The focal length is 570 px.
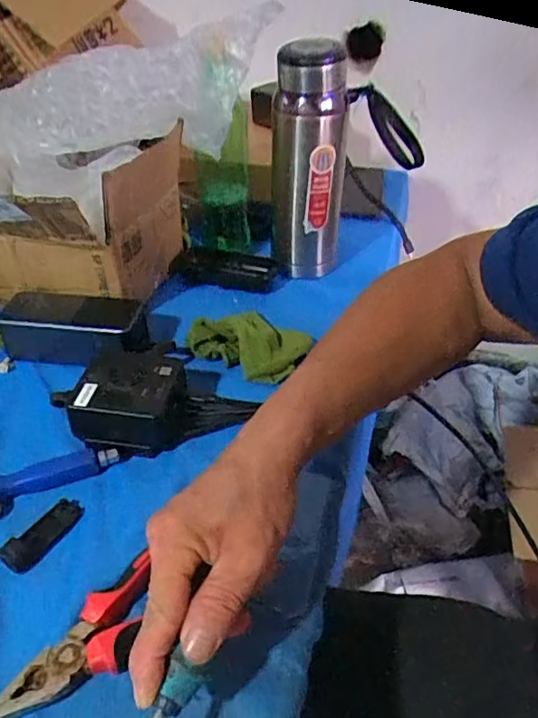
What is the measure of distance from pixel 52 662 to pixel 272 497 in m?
0.161

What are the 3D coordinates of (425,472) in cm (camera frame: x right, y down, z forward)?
(29.2, 21.2, 106.3)

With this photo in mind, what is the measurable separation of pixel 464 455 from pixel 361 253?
539 mm

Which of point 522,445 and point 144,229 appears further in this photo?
point 522,445

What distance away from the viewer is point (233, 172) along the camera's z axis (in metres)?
0.662

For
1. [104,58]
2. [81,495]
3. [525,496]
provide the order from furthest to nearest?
[525,496], [104,58], [81,495]

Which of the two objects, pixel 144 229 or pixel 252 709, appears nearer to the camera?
pixel 252 709

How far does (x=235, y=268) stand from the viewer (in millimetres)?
654

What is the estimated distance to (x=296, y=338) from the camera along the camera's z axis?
0.554 metres

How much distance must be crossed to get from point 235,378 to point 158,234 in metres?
0.181

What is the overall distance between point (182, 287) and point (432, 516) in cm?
68.7

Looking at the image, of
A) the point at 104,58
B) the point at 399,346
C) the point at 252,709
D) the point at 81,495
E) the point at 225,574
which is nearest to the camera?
the point at 225,574

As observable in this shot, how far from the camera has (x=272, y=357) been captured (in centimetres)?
53.2

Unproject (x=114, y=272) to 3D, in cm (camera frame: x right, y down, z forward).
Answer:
(-14.8, -8.3, 54.4)

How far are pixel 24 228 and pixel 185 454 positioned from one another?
255 millimetres

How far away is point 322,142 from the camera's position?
572 mm

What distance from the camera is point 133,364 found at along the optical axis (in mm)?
467

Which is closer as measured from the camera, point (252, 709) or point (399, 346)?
point (252, 709)

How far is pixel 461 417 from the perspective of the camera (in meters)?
1.089

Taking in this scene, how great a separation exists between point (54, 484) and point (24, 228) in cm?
23.7

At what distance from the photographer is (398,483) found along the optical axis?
1058mm

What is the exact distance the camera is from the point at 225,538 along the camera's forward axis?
0.960 ft

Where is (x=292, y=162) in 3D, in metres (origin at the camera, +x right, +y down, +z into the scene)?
(0.024, -0.204, 0.591)
